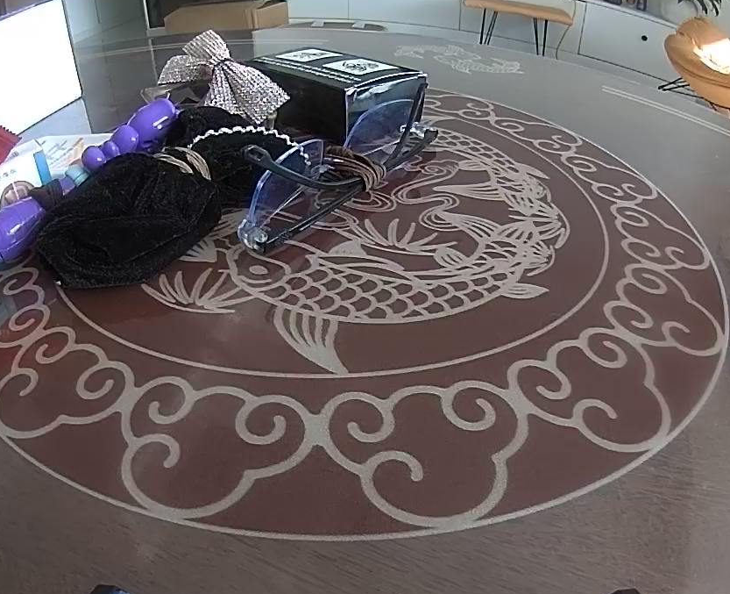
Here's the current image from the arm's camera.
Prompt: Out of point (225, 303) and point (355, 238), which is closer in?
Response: Point (225, 303), it seems.

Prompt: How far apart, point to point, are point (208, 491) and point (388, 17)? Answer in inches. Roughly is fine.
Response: It comes to 116 inches.

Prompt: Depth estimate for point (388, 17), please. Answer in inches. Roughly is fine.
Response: 103 inches or so.

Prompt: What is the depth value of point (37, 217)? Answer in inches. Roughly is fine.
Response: That's 8 inches.

